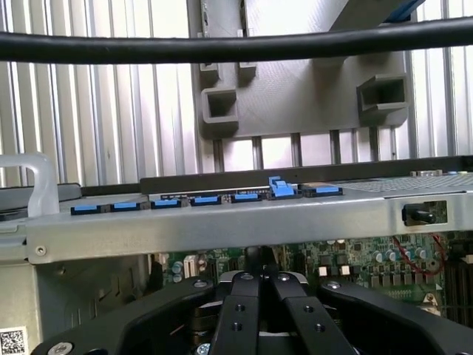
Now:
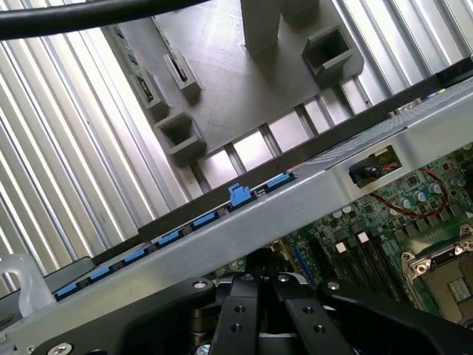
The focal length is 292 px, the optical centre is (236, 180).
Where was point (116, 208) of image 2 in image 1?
[125, 150]
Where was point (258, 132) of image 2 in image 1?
[288, 138]
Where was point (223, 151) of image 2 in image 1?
[250, 141]
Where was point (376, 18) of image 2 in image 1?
[432, 85]
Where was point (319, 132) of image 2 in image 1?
[342, 162]
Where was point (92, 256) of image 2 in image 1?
[81, 185]
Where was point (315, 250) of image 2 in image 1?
[297, 264]
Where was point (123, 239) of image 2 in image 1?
[119, 181]
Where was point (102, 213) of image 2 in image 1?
[109, 149]
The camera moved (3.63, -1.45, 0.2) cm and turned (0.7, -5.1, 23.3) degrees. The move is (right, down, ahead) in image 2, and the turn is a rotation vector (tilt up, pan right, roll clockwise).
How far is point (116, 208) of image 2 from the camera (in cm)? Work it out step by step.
Match in image 1: (125, 150)
Lens distortion: small
With the camera's turn undone = (125, 150) rotated by (-0.7, 5.1, -23.3) degrees = (151, 194)
Parallax in x = 151 − 116 = 35 px
Pixels from centre = 151 − 236 = -85 px
Depth = (focal length × move right − pixels from centre × move ahead) ÷ parallax = (292 × 3.63 − (-85) × 0.2) ÷ 35 = (1059.96 − (-17)) ÷ 35 = 1076.96 ÷ 35 = 30.8 cm
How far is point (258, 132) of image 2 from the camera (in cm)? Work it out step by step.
Match in image 1: (288, 138)
Lens distortion: small
With the camera's turn undone = (288, 138) rotated by (-0.7, 5.1, -23.3) degrees = (294, 118)
Parallax in x = 294 − 258 = 36 px
Pixels from centre = 294 − 236 = 58 px
Depth = (focal length × move right − pixels from centre × move ahead) ÷ parallax = (292 × 3.63 − 58 × 0.2) ÷ 36 = (1059.96 − 11.6) ÷ 36 = 1048.36 ÷ 36 = 29.1 cm
